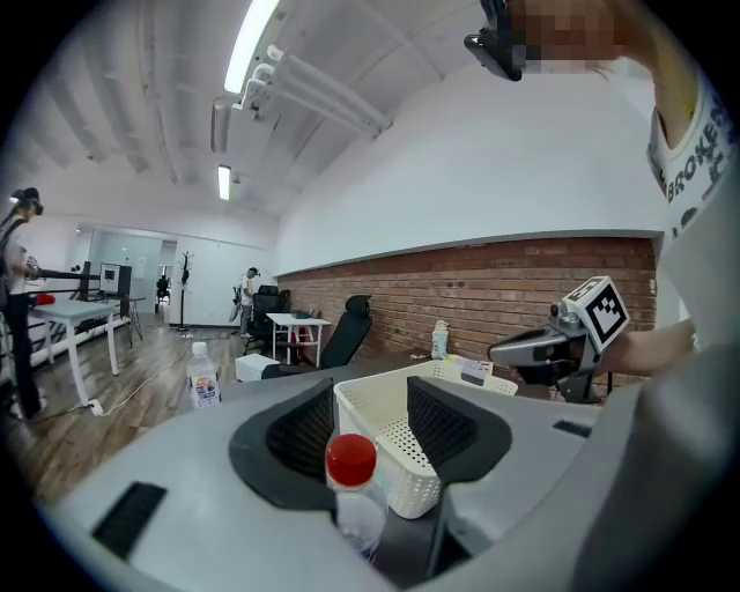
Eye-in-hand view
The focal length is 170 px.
what is distance of the surface at (505,264) to the camera
Use meters.
0.80 m

Depth reading at the surface at (290,265), in meters?
3.04 m

the depth at the surface at (439,319), in meters?
1.08 m

From where this photo was taken, how far away is the surface at (251,298), in meters?
3.37 m

Depth reading at the surface at (280,333), in meters?
2.41 m

Looking at this photo, what's the depth of the surface at (267,308), in meters?
2.87 m

Give me the range from the camera to the surface at (360,197). Use meters.
1.61 m

